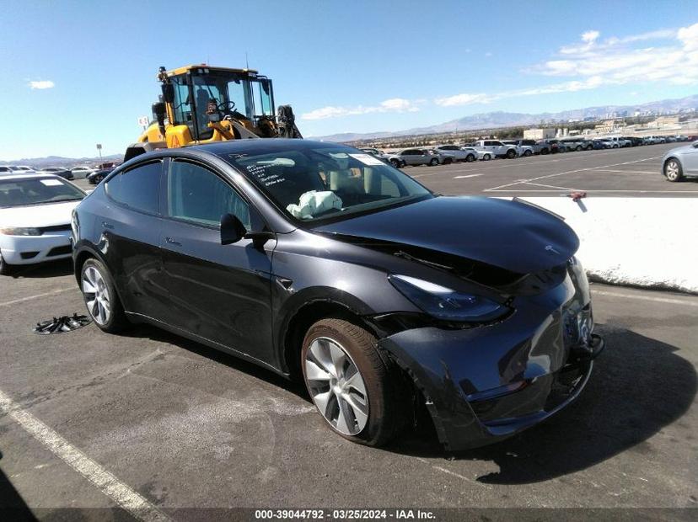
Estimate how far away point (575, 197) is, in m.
5.46
